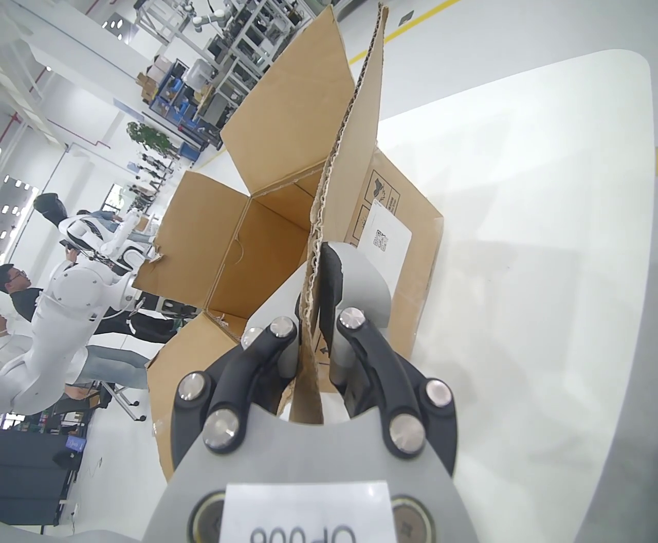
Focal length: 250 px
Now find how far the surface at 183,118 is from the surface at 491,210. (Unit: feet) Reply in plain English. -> A straight line from the surface at 491,210 to the surface at 183,118 would be 20 ft long.
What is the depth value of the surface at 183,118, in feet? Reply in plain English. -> The scene depth at the surface at 183,118 is 16 ft.
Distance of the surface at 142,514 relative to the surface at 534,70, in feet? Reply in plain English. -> The actual distance between the surface at 534,70 and the surface at 142,514 is close to 10 ft.
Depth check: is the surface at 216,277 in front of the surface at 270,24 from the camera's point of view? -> yes
